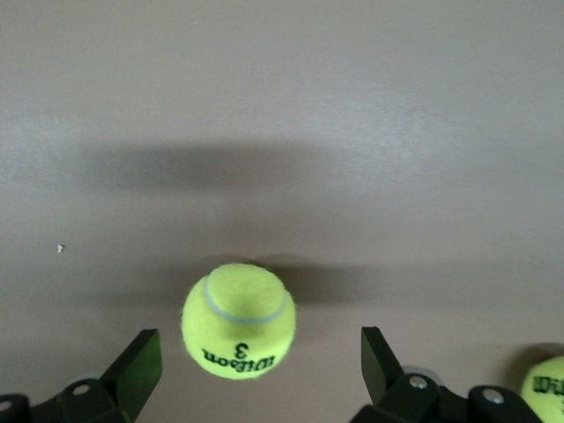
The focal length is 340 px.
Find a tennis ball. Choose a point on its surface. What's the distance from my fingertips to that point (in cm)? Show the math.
Where the fingertips would meet: at (261, 337), depth ≈ 16.4 cm
Tennis ball: at (240, 308), depth ≈ 18.8 cm
Ahead = object depth - fingertip depth = 18.8 - 16.4 = 2.4 cm
Right of the fingertips ≈ -1.3 cm
Down from the fingertips ≈ -0.7 cm
Straight-line distance = √(ahead² + right² + down²) = √(2.4² + (-1.3)² + (-0.7)²) = 2.8 cm
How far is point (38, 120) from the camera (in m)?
0.225
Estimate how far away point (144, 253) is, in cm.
23.8
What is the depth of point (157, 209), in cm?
23.3
